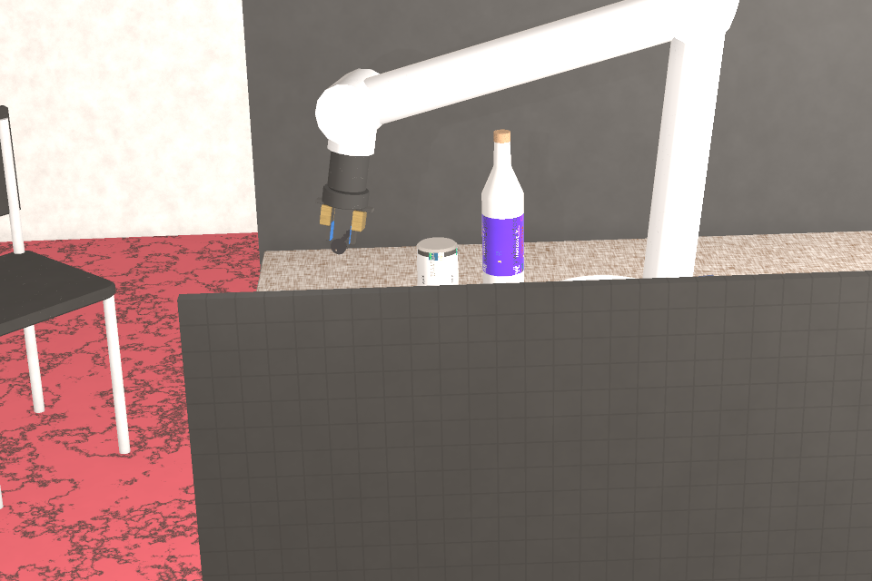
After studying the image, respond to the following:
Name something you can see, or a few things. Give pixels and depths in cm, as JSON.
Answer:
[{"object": "bottle", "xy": [502, 218], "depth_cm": 282.3}]

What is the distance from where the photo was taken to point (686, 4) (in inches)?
87.33

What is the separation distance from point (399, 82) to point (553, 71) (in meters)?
0.241

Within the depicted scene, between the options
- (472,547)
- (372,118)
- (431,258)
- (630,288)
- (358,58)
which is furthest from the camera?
(358,58)

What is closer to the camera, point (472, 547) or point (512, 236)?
point (472, 547)

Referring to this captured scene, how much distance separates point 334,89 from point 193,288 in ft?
9.223

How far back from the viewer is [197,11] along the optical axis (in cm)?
535.2

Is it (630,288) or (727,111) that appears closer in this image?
(630,288)

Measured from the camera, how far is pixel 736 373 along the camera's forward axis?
80.06 inches

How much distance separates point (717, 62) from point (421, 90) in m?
0.445

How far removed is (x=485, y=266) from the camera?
9.438 feet

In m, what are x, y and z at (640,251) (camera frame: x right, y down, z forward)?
(0.400, -0.075, 3.084)

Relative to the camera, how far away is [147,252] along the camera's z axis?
547.2 centimetres

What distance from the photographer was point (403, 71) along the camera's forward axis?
7.930 feet

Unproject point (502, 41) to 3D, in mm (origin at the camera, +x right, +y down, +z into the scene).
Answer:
(100, -372, 2355)

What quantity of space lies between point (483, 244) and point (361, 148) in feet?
1.550

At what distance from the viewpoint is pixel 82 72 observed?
541.0cm

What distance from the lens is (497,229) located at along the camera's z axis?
9.292ft
